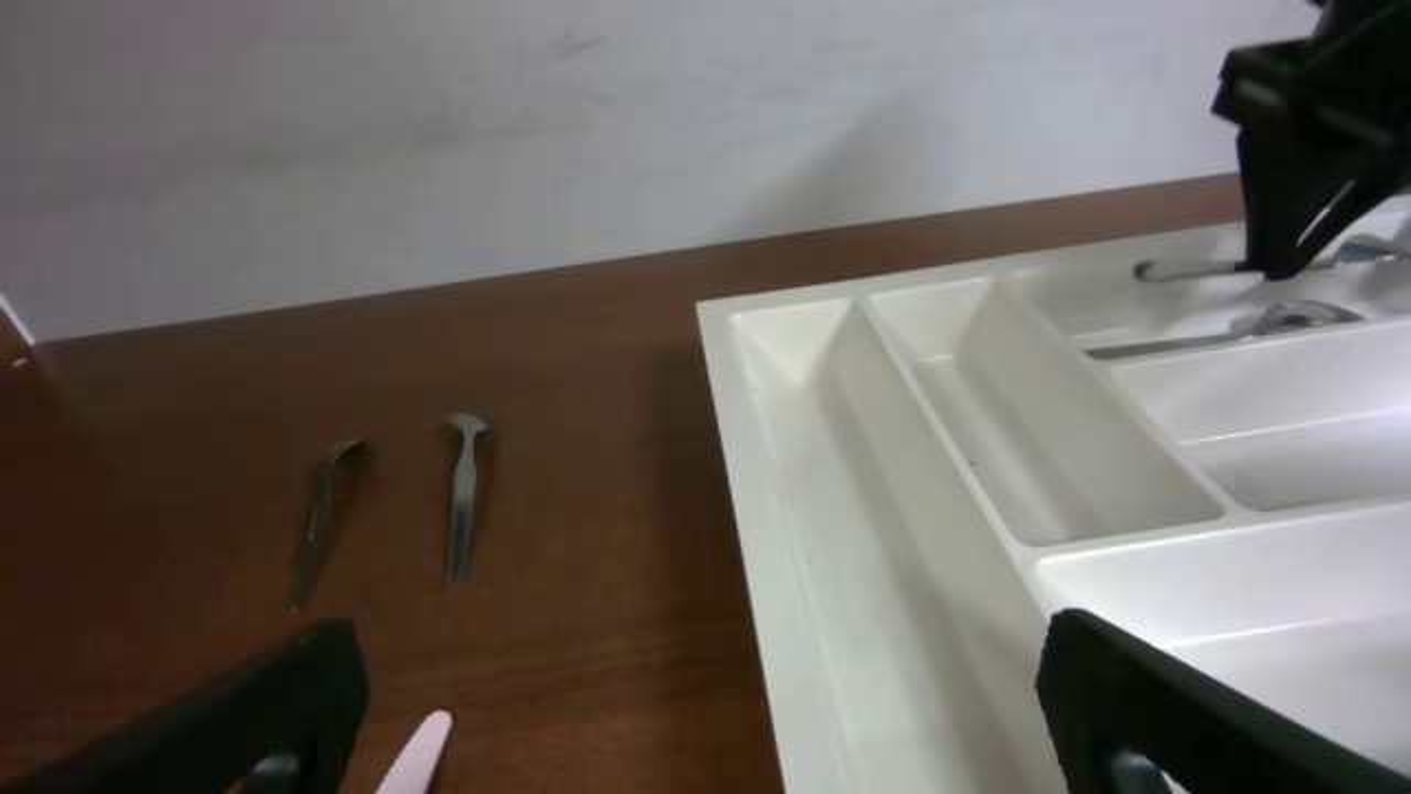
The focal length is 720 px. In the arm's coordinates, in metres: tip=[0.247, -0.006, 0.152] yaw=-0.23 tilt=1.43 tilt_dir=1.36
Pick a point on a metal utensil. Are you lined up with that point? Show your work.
Metal utensil: at (464, 499)
Going straight down, the gripper lands: below the image
Offset right in the image ~ -0.145 m
Offset up in the image ~ 0.218 m
Image right, in the arm's axes = (cos(yaw), sin(yaw)) = (cos(-0.23), sin(-0.23)) = (0.974, -0.228)
Image up, in the arm's axes = (-sin(yaw), cos(yaw)) = (0.228, 0.974)
Move = offset right * image right + offset up * image up = -0.145 * (0.974, -0.228) + 0.218 * (0.228, 0.974) = (-0.092, 0.245) m
Goal = tip + move = (0.247, -0.006) + (-0.092, 0.245) = (0.155, 0.239) m
Length of the move = sqrt((-0.092)**2 + 0.245**2) = 0.262 m
Lined up (within 0.02 m)? 0.262 >= 0.02, so no
